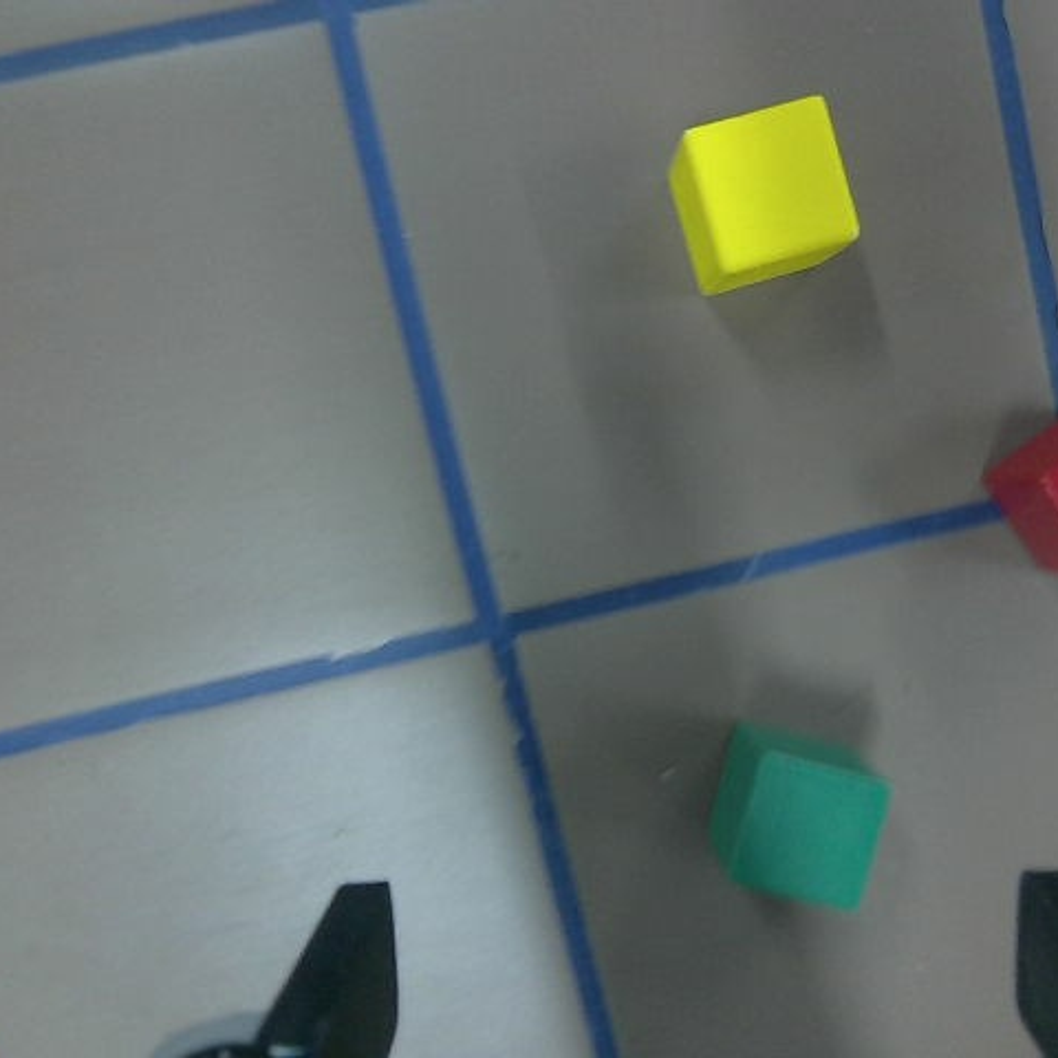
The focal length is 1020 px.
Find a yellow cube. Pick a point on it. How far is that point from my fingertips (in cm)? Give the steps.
Where the fingertips would meet: pixel (697, 899), depth ≈ 16.0 cm
Yellow cube: pixel (761, 197), depth ≈ 34.3 cm
Ahead = object depth − fingertip depth = 34.3 − 16.0 = 18.3 cm
Right of the fingertips ≈ 3.5 cm
Down from the fingertips ≈ -17.0 cm
Straight-line distance = √(ahead² + right² + down²) = √(18.3² + 3.5² + (-17.0)²) = 25.2 cm
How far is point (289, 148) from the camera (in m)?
0.376
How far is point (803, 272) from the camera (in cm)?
39.5
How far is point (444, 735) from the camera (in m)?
0.397
